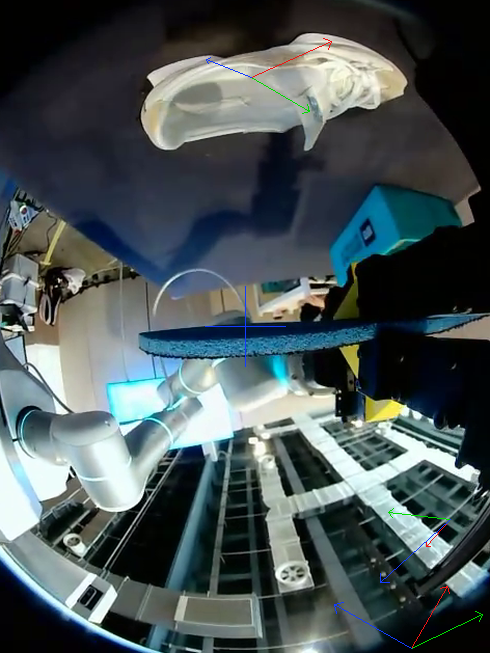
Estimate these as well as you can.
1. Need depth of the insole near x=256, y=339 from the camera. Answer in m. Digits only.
0.07
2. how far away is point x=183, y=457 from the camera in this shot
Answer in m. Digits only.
5.61
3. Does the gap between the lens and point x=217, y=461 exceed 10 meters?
No.
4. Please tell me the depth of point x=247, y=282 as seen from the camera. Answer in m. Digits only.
0.96
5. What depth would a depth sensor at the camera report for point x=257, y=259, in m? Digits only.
0.71
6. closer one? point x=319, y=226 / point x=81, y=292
point x=319, y=226
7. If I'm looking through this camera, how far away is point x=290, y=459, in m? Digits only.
5.01
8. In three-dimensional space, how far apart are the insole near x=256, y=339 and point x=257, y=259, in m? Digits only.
0.68
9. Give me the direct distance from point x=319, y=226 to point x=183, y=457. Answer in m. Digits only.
6.93
